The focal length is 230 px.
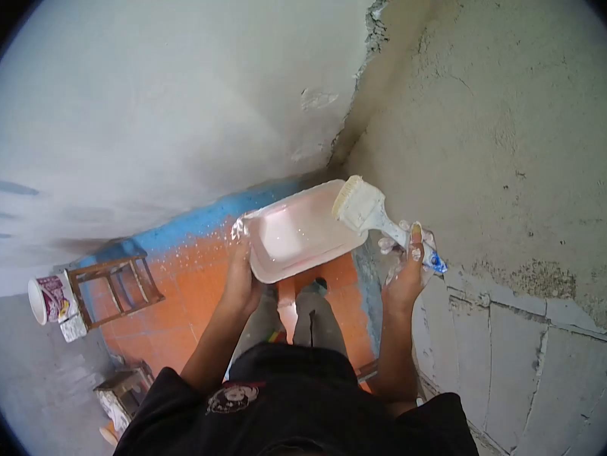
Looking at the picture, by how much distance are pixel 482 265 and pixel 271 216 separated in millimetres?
490

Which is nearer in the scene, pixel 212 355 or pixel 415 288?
pixel 415 288

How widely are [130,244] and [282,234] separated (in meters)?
1.548

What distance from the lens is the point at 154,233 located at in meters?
1.289

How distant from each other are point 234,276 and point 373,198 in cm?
21.7

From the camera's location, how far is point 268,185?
1241 mm

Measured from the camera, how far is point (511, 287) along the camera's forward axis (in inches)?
13.17

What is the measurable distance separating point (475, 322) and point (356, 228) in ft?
1.757

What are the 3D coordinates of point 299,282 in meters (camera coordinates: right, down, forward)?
(-0.023, 0.314, 1.314)

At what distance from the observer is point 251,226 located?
0.406 meters

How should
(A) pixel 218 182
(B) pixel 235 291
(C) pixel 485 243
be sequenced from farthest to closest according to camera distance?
(A) pixel 218 182, (C) pixel 485 243, (B) pixel 235 291

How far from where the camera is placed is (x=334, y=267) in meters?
1.308

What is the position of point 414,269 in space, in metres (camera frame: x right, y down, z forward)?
(0.137, 0.050, 0.264)

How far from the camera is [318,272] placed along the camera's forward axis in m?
1.310

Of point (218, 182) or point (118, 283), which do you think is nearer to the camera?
point (218, 182)

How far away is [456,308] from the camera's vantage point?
58.6 cm

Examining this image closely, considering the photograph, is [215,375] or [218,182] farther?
[218,182]

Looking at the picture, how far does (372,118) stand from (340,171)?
527mm

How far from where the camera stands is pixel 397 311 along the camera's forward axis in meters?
0.295

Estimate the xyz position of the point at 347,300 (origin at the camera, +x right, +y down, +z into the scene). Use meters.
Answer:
(0.252, 0.421, 1.295)

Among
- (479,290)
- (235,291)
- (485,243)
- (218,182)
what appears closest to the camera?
(235,291)

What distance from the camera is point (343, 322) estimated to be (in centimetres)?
129.5

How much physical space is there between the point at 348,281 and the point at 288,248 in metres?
0.977
